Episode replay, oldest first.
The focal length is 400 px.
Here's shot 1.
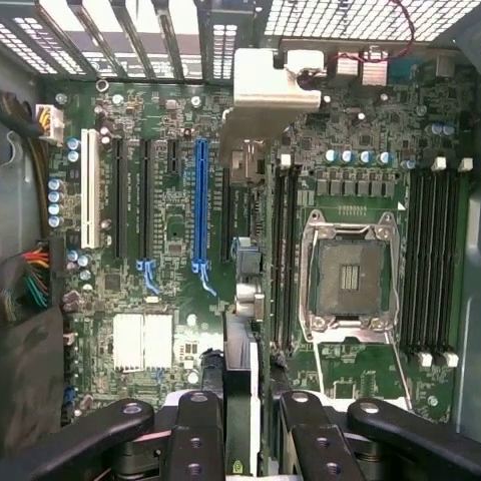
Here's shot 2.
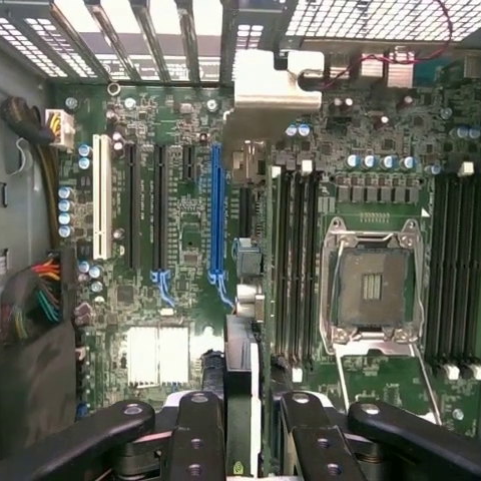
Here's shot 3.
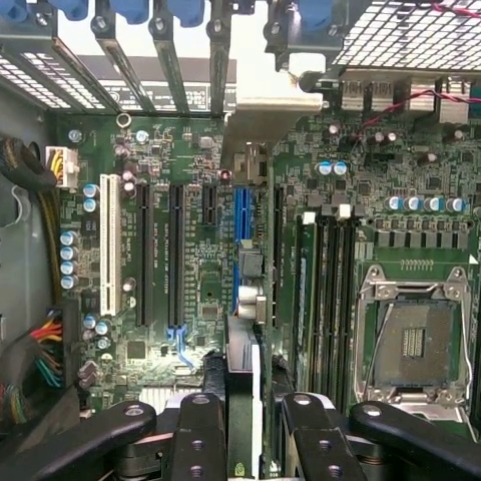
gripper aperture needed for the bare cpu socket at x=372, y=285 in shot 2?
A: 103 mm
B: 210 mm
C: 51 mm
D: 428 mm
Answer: C
